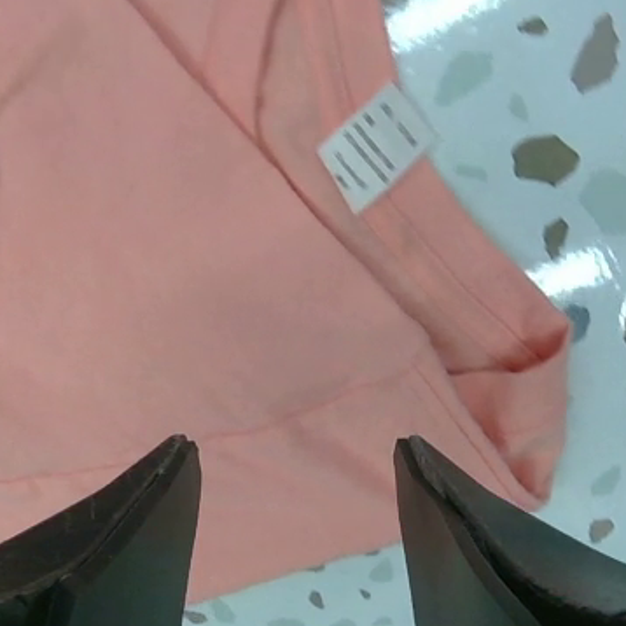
Prompt: Rotate the picture 90 degrees anticlockwise: which edge, top or bottom, is the cloth seen at 42,254 now closer to?
Response: bottom

Prompt: To look directly at the cloth seen at 42,254, should a person sharing the camera's viewpoint turn right or left?
Response: left

